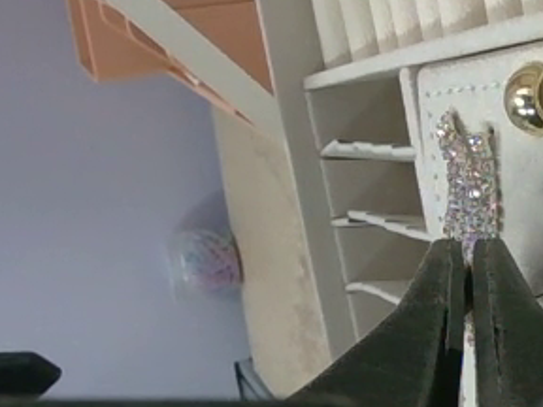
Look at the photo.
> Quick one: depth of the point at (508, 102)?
14.0cm.
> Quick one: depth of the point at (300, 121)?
23.8cm.
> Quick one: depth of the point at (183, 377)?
77.7cm.
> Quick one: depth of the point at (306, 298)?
56.2cm.
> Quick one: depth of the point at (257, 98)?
23.7cm.
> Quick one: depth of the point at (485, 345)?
9.2cm.
